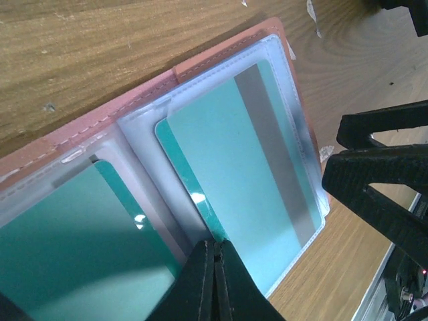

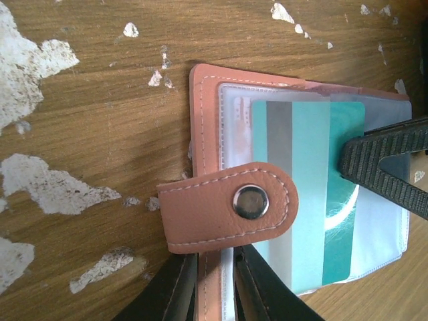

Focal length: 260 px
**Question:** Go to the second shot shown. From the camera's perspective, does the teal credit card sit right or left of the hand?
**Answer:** Right

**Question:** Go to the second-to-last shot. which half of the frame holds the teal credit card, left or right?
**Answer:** Left

